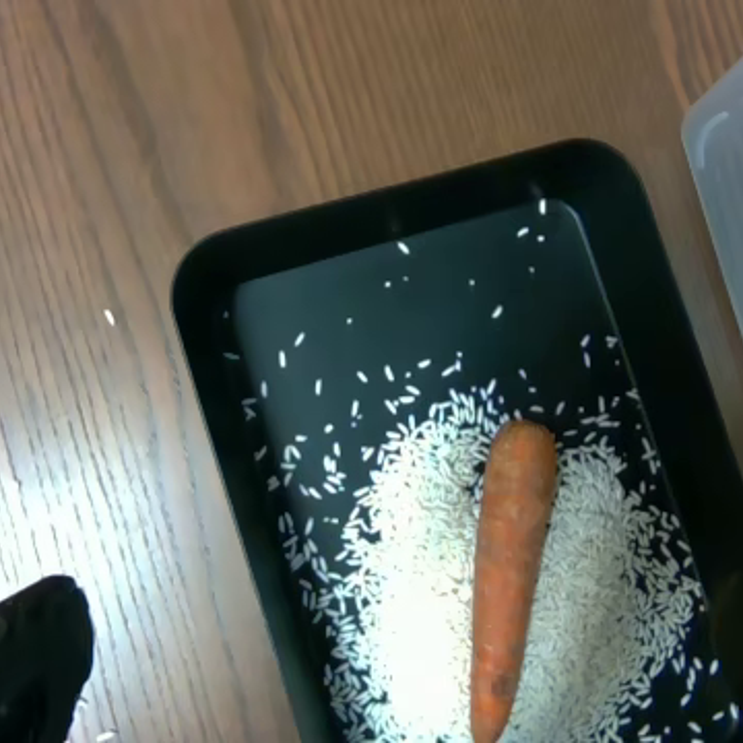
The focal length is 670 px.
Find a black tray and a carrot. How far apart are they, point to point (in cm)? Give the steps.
Black tray: pixel (306, 269), depth ≈ 28.1 cm
Carrot: pixel (523, 457), depth ≈ 25.9 cm
Gap in the image plane ≈ 11.5 cm
Depth gap = 28.1 - 25.9 = 2.2 cm
Distance = √(gap in the image plane² + depth gap²) = √(11.5² + 2.2²) = 11.7 cm
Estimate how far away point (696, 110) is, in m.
0.30
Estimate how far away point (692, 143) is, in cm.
30.6
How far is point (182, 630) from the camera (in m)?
0.26
